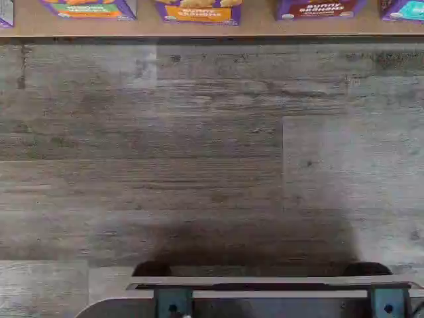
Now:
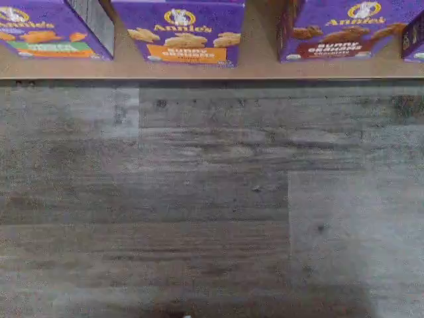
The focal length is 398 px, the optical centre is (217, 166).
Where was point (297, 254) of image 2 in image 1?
[289, 184]
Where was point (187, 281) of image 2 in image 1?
[198, 206]
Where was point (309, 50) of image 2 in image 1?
[300, 10]
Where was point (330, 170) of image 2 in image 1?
[318, 115]
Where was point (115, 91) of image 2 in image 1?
[137, 47]
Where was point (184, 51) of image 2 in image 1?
[196, 11]
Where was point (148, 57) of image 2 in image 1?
[166, 17]
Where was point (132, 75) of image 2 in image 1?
[152, 32]
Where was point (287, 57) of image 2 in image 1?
[283, 17]
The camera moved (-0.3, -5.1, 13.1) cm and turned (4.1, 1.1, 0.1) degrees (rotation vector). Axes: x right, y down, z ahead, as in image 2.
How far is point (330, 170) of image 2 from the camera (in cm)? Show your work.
Match in image 1: (318, 115)
Lens distortion: small
Without the rotation = (318, 115) rotated by (-4.1, -1.1, -0.1) degrees = (309, 144)
Shift in y = 144 - 170 = -26 px
Pixels from centre = 144 - 166 = -22 px
Depth = (focal length * move down - pixels from centre * move ahead) / shift = (398 * (-5.1) - (-22) * 13.1) / (-26) = (-2029.8 - (-288.2)) / (-26) = -1741.6 / (-26) = 67.0 cm
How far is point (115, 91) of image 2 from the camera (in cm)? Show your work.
Match in image 1: (137, 47)
Lens distortion: small
Without the rotation = (137, 47) rotated by (-4.1, -1.1, -0.1) degrees = (130, 77)
Shift in x = 130 - 115 = 15 px
Pixels from centre = 130 - 217 = -87 px
Depth = (focal length * move right - pixels from centre * move ahead) / shift = (398 * (-0.3) - (-87) * 13.1) / 15 = (-119.4 - (-1139.7)) / 15 = 1020.3 / 15 = 68.0 cm
